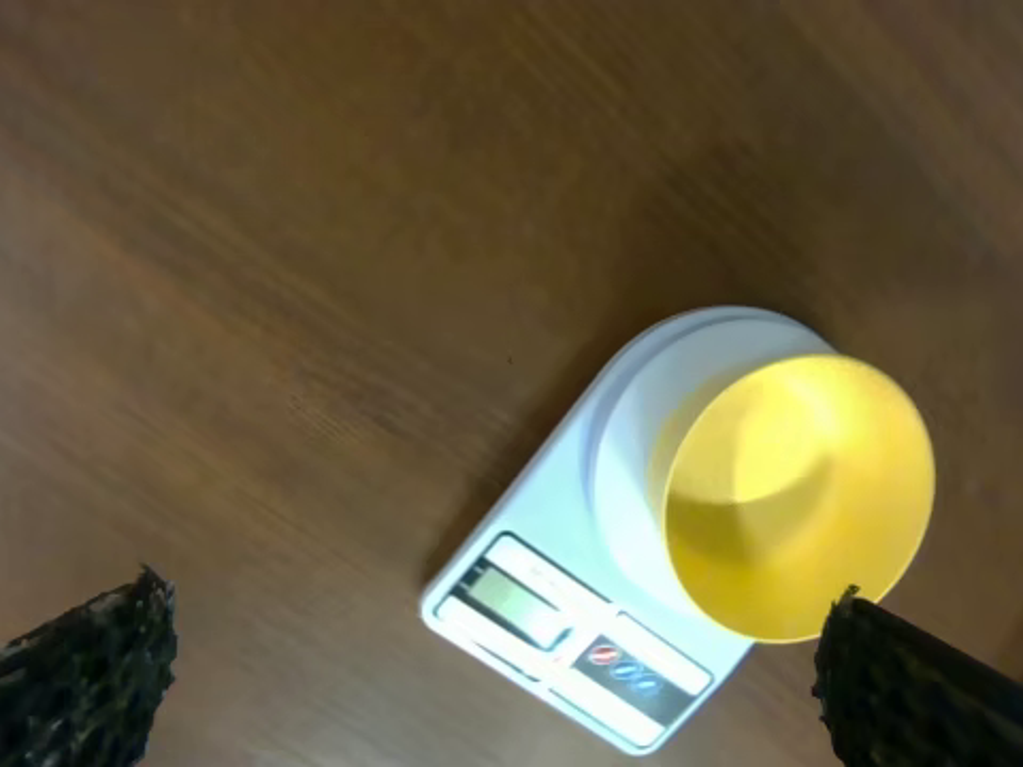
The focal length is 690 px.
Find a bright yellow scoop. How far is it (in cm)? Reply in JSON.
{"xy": [798, 488], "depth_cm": 32.1}
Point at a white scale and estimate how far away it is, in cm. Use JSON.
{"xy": [557, 599], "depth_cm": 33.2}
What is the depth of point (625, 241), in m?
0.33
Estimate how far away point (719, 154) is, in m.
0.34
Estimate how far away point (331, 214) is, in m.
0.30
